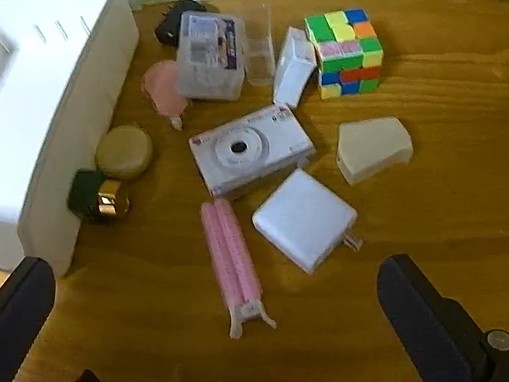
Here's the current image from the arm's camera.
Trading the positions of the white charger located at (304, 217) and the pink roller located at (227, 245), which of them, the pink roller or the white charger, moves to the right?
the pink roller

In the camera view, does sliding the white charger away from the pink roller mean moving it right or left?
right

